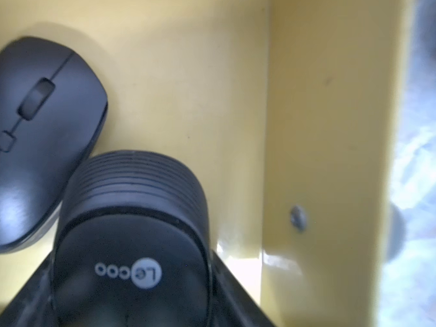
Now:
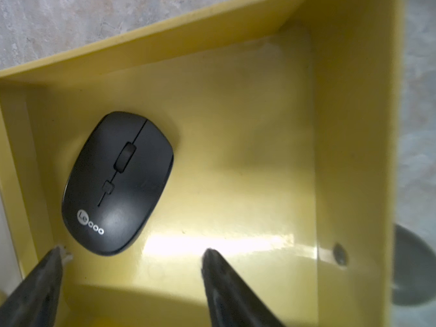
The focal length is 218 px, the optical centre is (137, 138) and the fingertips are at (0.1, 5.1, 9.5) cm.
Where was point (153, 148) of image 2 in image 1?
[80, 91]
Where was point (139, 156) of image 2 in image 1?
[58, 99]
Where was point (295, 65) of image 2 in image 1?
[249, 9]
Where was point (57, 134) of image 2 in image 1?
out of view
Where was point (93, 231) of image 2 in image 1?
out of view
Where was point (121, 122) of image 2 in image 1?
[35, 51]
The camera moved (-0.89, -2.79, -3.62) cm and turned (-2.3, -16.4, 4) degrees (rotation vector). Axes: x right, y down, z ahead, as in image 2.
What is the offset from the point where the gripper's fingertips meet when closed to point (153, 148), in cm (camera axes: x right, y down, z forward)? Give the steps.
Same point in image 1: (80, 91)
Lens distortion: small
Corrected for the turn = (80, 91) rotated by (2.3, 16.4, -4) degrees = (140, 85)
Parallax in y = 85 - 148 = -63 px
Pixels from centre = 85 - 138 = -53 px
Depth = (focal length * move down - pixels from centre * move ahead) / parallax = (218 * (-2.79) - (-53) * (-3.62)) / (-63) = (-608.22 - 191.86) / (-63) = -800.08 / (-63) = 12.7 cm
Right of the camera = (x - centre x) * depth / focal length = (153 - 137) * 12.7 / 218 = 0.9 cm
Down from the camera = (y - centre y) * depth / focal length = (148 - 138) * 12.7 / 218 = 0.6 cm
Offset = (right, down, depth) - fingertips = (0.9, 0.6, 12.7) - (0.1, 5.1, 9.5) = (0.8, -4.5, 3.2) cm
Would the fingertips close on that exact spot? no
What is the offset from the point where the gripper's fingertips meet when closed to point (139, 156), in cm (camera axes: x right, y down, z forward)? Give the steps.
Same point in image 1: (58, 99)
Lens distortion: small
Corrected for the turn = (58, 99) rotated by (2.3, 16.4, -4) degrees = (121, 96)
Parallax in y = 96 - 156 = -60 px
Pixels from centre = 96 - 138 = -42 px
Depth = (focal length * move down - pixels from centre * move ahead) / parallax = (218 * (-2.79) - (-42) * (-3.62)) / (-60) = (-608.22 - 152.04) / (-60) = -760.26 / (-60) = 12.7 cm
Right of the camera = (x - centre x) * depth / focal length = (139 - 137) * 12.7 / 218 = 0.1 cm
Down from the camera = (y - centre y) * depth / focal length = (156 - 138) * 12.7 / 218 = 1.0 cm
Offset = (right, down, depth) - fingertips = (0.1, 1.0, 12.7) - (0.1, 5.1, 9.5) = (0.0, -4.1, 3.2) cm
Would the fingertips close on that exact spot? no
